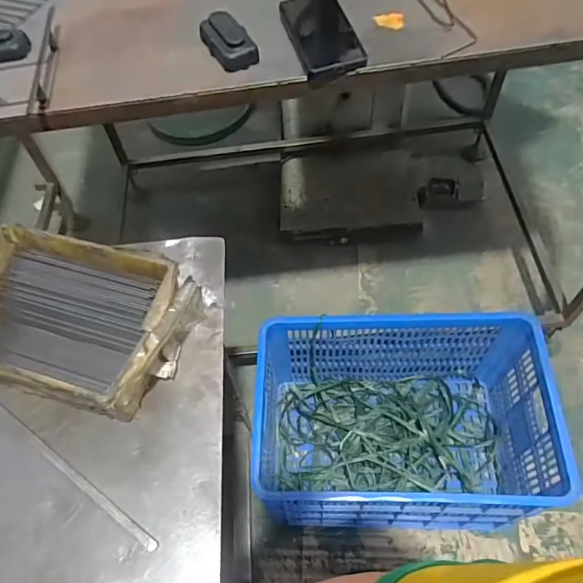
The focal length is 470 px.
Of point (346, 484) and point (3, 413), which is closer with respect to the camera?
point (3, 413)

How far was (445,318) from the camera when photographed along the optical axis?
1.136 metres

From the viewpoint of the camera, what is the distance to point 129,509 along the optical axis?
437mm

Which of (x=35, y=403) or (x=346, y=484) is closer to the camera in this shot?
(x=35, y=403)

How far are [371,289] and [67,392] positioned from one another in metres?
1.135

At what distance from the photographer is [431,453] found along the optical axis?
3.645ft

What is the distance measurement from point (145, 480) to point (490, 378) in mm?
995

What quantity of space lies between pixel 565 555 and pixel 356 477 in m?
0.492

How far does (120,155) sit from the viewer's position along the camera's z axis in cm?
162.1

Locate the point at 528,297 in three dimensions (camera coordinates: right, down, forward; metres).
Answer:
(0.658, 0.035, 1.378)

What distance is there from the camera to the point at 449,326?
1107mm

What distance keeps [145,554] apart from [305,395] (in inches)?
32.24

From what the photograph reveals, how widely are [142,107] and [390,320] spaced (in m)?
0.712

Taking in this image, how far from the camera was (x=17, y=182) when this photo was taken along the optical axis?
172.8 cm

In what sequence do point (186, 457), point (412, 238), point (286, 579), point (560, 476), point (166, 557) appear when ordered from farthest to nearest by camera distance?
point (412, 238)
point (286, 579)
point (560, 476)
point (186, 457)
point (166, 557)

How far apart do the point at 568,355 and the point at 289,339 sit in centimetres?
76.6

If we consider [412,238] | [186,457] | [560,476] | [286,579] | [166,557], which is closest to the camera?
[166,557]

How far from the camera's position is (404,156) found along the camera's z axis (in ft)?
5.592

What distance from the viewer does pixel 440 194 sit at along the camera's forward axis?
158.2cm

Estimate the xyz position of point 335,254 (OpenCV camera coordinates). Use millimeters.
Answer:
(133, -98, 1554)

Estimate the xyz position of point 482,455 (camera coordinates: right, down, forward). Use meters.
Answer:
(0.467, 0.410, 1.124)

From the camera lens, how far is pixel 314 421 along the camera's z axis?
118.2 centimetres

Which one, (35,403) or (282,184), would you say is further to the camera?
(282,184)
